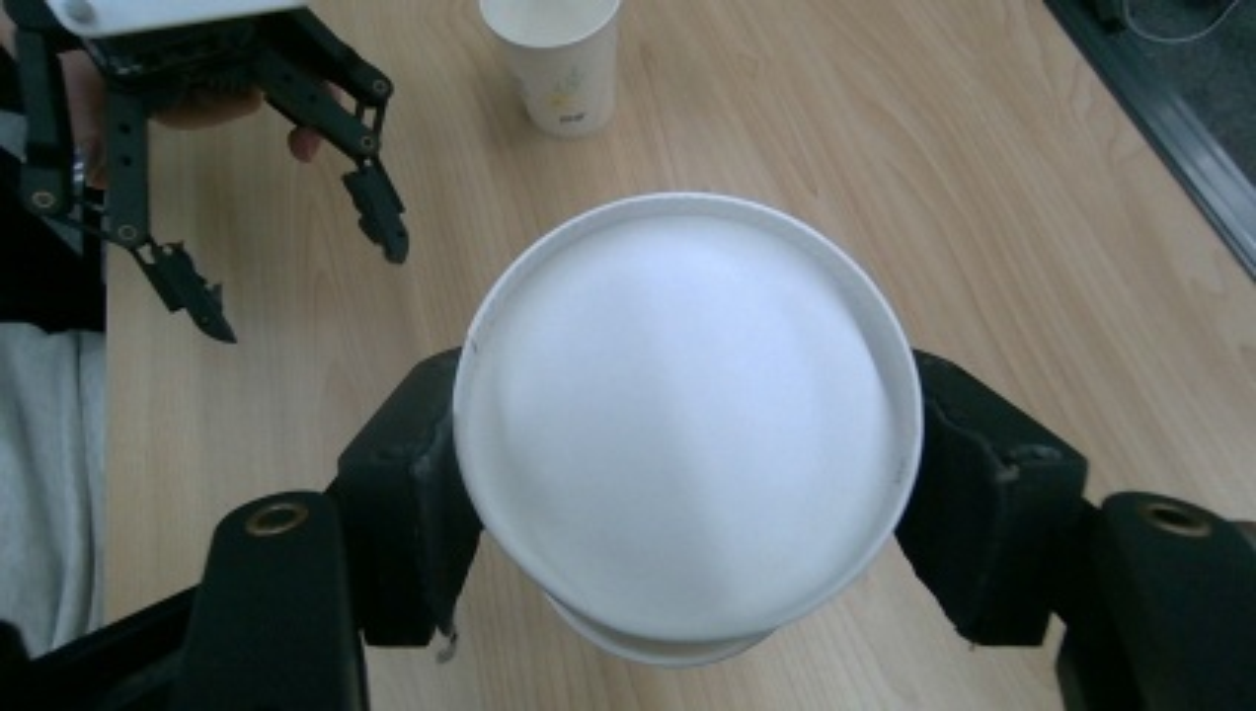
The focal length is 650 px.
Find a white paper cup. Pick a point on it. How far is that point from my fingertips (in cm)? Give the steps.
Where the fingertips would meet: pixel (677, 392), depth ≈ 11.2 cm
White paper cup: pixel (555, 34), depth ≈ 33.3 cm
Forward = object depth − fingertip depth = 33.3 − 11.2 = 22.1 cm
Right of the fingertips ≈ -4.6 cm
Down from the fingertips ≈ -17.3 cm
Straight-line distance = √(forward² + right² + down²) = √(22.1² + (-4.6)² + (-17.3)²) = 28.4 cm
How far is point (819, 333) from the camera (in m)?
0.084
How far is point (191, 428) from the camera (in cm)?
33.8
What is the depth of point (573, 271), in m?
0.088
